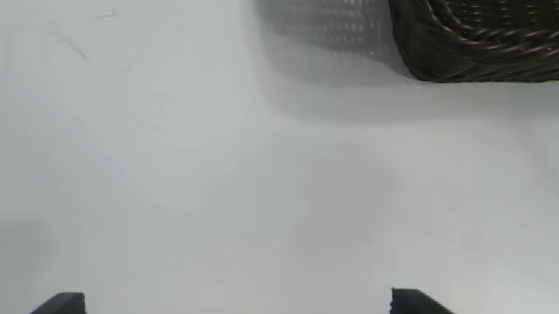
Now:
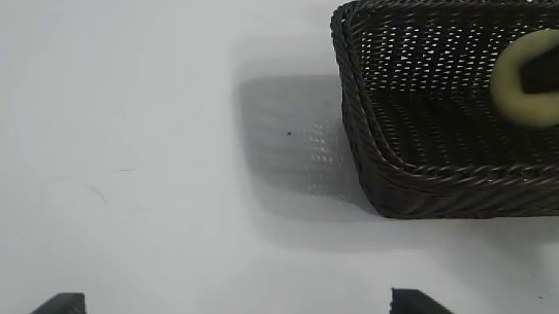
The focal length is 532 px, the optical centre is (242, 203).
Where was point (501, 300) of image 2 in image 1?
[542, 181]
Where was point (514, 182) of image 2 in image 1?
out of view
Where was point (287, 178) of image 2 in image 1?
[305, 28]
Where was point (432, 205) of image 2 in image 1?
[481, 71]
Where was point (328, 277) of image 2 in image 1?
[348, 155]
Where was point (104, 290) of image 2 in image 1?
[93, 171]
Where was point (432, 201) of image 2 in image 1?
[483, 67]
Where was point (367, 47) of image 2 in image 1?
out of view
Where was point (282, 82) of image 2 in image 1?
out of view
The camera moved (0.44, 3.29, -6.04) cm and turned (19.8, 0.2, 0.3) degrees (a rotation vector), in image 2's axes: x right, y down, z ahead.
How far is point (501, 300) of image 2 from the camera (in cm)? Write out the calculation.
In image 1: (542, 181)
Lens distortion: small
With the camera's turn undone = (542, 181) rotated by (-19.8, -0.2, -0.3) degrees = (554, 368)
Disparity in y = 368 - 300 = 68 px
Pixels from centre = 368 - 203 = 165 px
Depth = (focal length * move down - pixels from centre * move ahead) / disparity = (532 * 3.29 - 165 * (-6.04)) / 68 = (1750.28 - (-996.6)) / 68 = 2746.88 / 68 = 40.4 cm
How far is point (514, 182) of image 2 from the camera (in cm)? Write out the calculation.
In image 1: out of view, so can't triangulate
Estimated depth: about 34.5 cm
